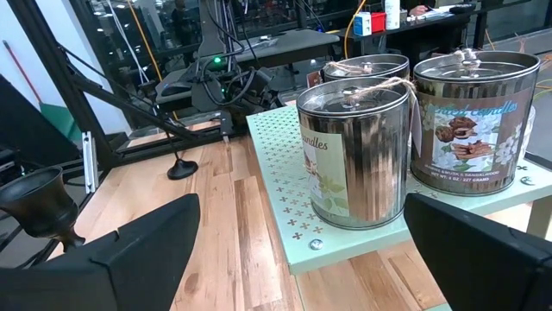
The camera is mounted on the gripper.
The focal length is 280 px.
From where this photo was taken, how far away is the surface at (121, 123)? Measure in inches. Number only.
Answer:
138.3
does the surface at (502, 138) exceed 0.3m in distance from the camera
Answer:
No
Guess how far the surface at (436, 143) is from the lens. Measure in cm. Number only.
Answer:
20.7
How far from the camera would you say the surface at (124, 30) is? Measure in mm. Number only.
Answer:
3208
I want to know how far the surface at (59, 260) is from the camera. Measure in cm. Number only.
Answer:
5.9
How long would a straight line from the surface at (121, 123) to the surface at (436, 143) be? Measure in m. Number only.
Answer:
3.960
